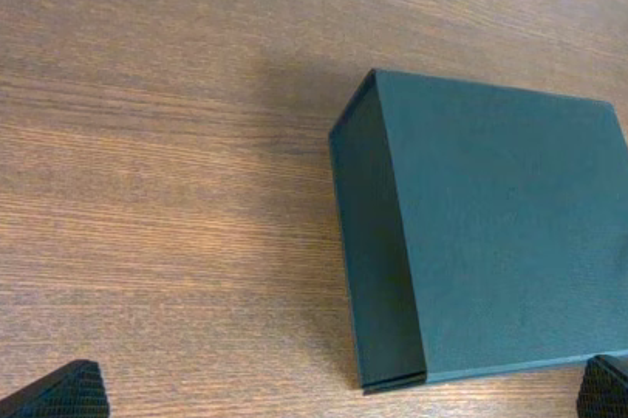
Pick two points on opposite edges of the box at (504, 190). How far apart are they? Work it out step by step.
True span ~ 18.0 cm
Opposite edges: (490, 85), (529, 369)
Apparent span = sqrt((529 - 490)**2 + (369 - 85)**2) = 287 px
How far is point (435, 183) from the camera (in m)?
0.286
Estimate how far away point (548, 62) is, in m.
0.511
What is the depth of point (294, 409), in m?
0.291
